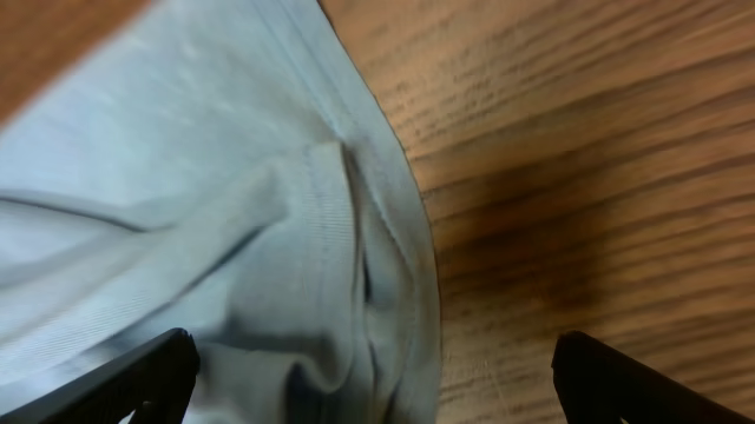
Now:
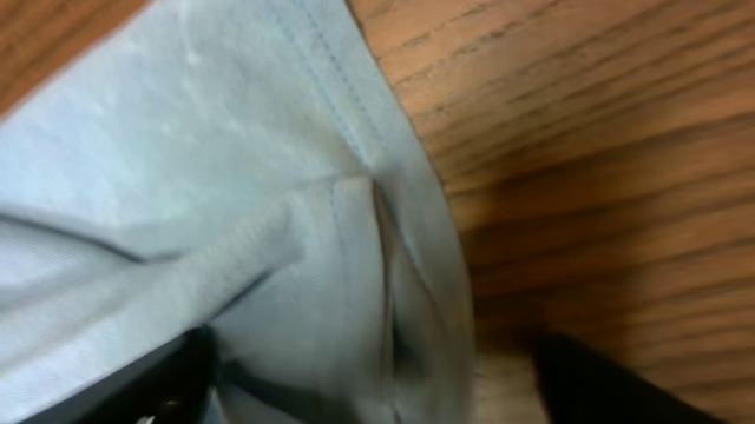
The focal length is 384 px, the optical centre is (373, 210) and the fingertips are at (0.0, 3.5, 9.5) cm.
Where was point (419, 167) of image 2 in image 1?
[384, 136]
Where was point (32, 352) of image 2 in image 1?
[54, 313]
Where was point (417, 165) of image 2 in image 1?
[382, 134]
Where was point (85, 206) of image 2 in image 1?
[92, 189]
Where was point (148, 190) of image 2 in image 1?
[149, 169]
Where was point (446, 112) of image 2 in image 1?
[405, 89]
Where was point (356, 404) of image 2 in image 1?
[335, 336]
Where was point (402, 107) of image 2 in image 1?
[368, 87]
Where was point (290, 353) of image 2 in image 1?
[279, 296]
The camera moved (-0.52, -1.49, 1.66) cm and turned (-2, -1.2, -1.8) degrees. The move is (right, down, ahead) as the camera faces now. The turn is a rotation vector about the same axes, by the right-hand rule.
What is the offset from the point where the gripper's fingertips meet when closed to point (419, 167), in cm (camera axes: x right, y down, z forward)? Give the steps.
In image 1: (384, 136)
Lens distortion: small
Without the rotation = (384, 136) rotated by (2, 1.2, 1.8) degrees = (395, 122)
Shift in y = 122 - 167 = -45 px
Pixels from centre = 122 - 210 = -88 px
Depth = (focal length * move down - pixels from centre * move ahead) / shift = (384 * (-1.49) - (-88) * 1.66) / (-45) = (-572.16 - (-146.08)) / (-45) = -426.08 / (-45) = 9.5 cm
Right of the camera = (x - centre x) * depth / focal length = (419 - 373) * 9.5 / 384 = 1.1 cm
Down from the camera = (y - centre y) * depth / focal length = (167 - 210) * 9.5 / 384 = -1.1 cm
From the fingertips = (right, down, depth) - fingertips = (1.1, -1.1, 9.5) - (0.0, 3.5, 9.5) = (1.1, -4.6, 0.0) cm
Is that point where the fingertips would close? no
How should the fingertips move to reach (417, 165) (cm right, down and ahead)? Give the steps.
In image 1: (382, 134)
Lens distortion: small
Without the rotation = (382, 134) rotated by (2, 1.2, 1.8) degrees = (393, 120)
Shift in y = 120 - 165 = -45 px
Pixels from centre = 120 - 210 = -90 px
Depth = (focal length * move down - pixels from centre * move ahead) / shift = (384 * (-1.49) - (-90) * 1.66) / (-45) = (-572.16 - (-149.4)) / (-45) = -422.76 / (-45) = 9.4 cm
Right of the camera = (x - centre x) * depth / focal length = (417 - 373) * 9.4 / 384 = 1.1 cm
Down from the camera = (y - centre y) * depth / focal length = (165 - 210) * 9.4 / 384 = -1.1 cm
From the fingertips = (right, down, depth) - fingertips = (1.1, -1.1, 9.4) - (0.0, 3.5, 9.5) = (1.1, -4.6, -0.1) cm
Is that point where the fingertips would close? no
